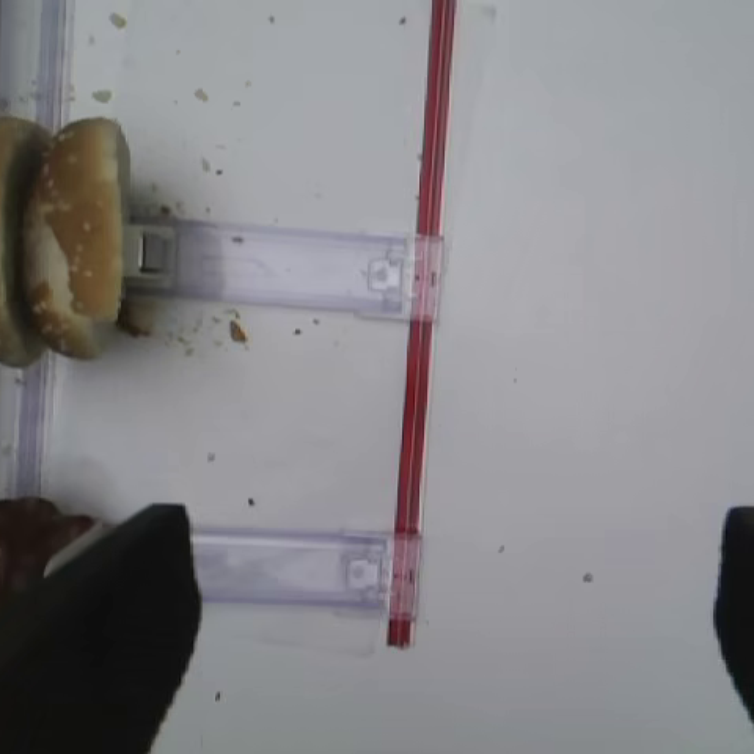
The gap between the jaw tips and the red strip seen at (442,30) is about 11.1 inches.
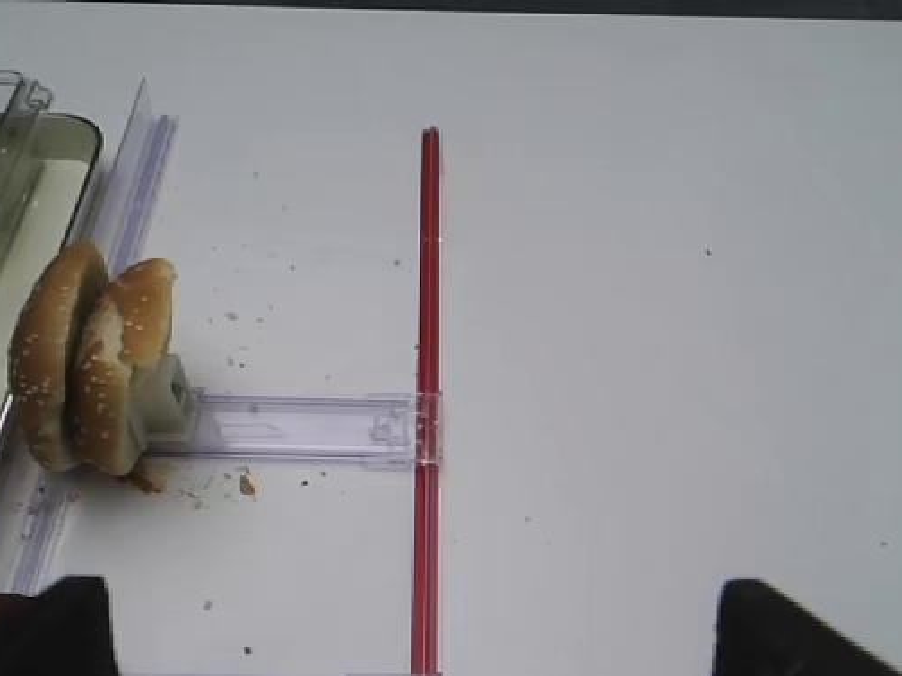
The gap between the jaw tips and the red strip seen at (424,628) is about 9.5 inches.
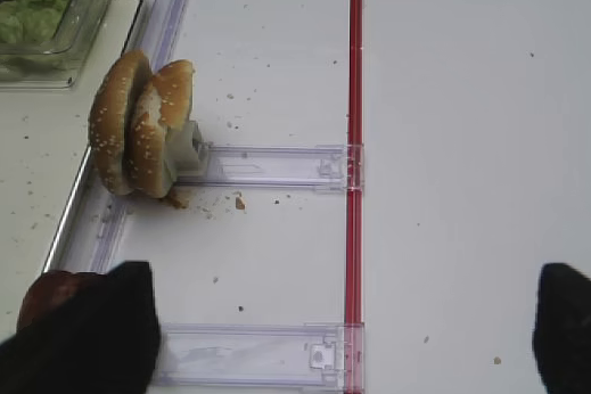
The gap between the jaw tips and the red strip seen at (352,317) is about 9.3 inches.
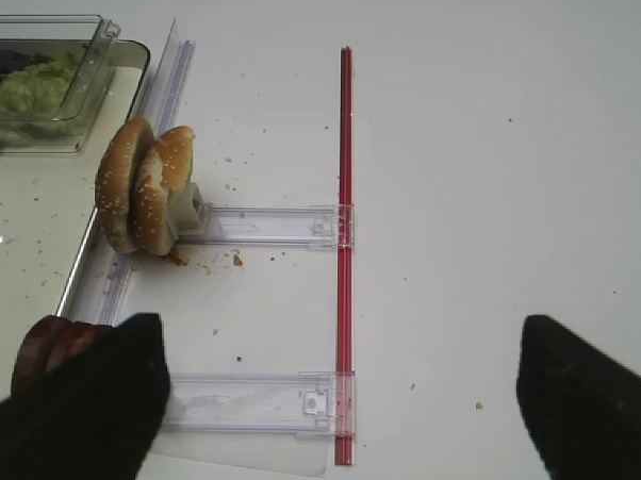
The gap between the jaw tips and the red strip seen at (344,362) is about 9.3 inches.
